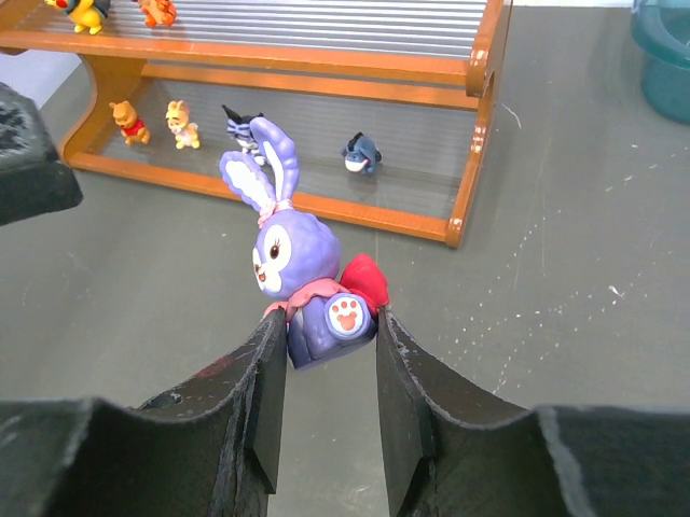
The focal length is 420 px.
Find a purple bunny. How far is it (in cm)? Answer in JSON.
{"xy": [295, 255], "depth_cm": 13.4}
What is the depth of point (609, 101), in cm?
44.3
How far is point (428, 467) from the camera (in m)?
0.03
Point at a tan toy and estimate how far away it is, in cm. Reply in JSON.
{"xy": [185, 134], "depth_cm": 48.3}
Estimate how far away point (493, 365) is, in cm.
33.4
